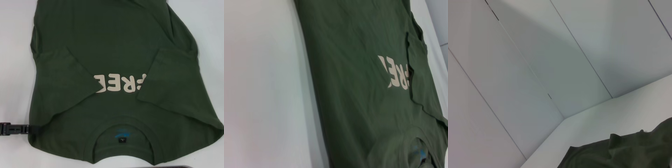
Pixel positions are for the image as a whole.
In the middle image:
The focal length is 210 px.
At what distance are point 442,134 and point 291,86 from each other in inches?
17.95

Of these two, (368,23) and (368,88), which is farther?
(368,23)

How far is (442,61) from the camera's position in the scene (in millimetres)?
802

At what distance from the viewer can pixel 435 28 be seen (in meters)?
0.927

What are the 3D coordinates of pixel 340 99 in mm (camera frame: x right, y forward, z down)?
(7, 218, 14)

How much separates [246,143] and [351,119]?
11.0cm

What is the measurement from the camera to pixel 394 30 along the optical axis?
44.0 centimetres

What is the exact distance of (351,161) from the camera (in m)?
0.202

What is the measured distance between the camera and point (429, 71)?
545 mm

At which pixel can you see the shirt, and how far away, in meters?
(364,70), 0.287 meters

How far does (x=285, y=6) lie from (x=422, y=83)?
0.370m

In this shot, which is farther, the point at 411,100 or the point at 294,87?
the point at 411,100

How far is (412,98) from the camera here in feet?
1.353

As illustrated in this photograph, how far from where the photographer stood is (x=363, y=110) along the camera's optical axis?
0.812 ft

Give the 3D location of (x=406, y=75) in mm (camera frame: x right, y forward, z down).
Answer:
(145, 428, -20)

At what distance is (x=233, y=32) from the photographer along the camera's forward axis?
0.154m

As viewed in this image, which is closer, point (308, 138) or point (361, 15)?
point (308, 138)
